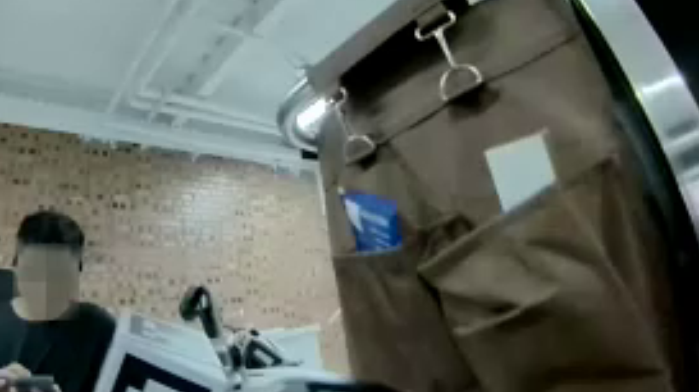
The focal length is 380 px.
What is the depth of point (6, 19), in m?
1.98
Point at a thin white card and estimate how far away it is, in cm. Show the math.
Position in the image: (523, 170)
Endpoints: (492, 181), (551, 162)
Span in the image = sqrt((551 - 492)**2 + (181 - 162)**2) = 62 px
True span ~ 3.1 cm
Depth = focal length * true span / span in the image = 380 * 3.1 / 62 = 19.0 cm
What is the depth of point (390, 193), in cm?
31.5
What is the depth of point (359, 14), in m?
2.57
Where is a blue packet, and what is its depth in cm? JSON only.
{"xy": [375, 219], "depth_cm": 25.3}
